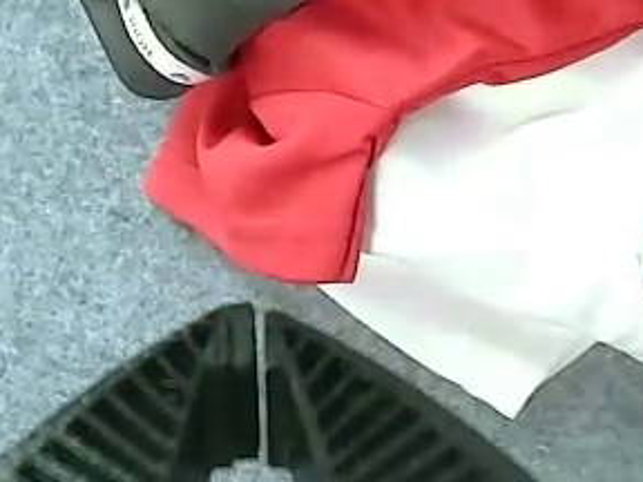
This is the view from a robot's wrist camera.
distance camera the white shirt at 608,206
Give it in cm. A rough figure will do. 24 centimeters.
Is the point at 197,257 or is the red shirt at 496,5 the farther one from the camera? The point at 197,257.
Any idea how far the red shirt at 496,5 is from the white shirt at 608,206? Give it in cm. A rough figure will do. 5 centimeters.
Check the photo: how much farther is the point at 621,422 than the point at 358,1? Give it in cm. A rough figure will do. 4 centimeters.
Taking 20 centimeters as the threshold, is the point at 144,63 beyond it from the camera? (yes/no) Yes.
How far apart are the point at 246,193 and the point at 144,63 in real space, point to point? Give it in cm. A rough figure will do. 5 centimeters.
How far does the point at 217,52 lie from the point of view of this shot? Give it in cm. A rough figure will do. 25 centimeters.
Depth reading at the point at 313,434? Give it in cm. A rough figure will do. 11 centimeters.
